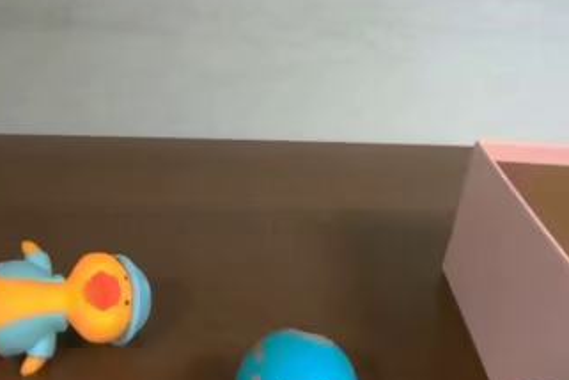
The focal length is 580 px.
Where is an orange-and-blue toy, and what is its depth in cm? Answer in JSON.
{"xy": [25, 302], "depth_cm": 31.1}
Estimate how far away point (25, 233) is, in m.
0.451
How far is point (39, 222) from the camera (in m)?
0.465
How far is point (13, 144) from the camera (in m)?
0.599
